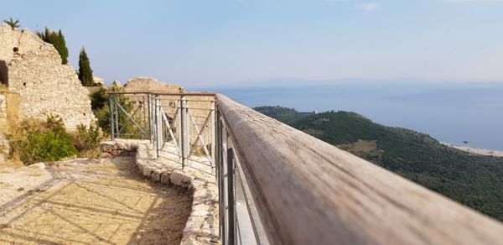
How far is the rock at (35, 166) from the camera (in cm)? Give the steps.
Edge pixels: (28, 166), (45, 166)
Actual size ≈ 28.8 cm
Size in the image = 45 − 28 = 17 px
Focal length ≈ 350 px
Distance from the camera = focal length × actual size ÷ size in the image = 350 × 28.8 ÷ 17 = 592.9 cm
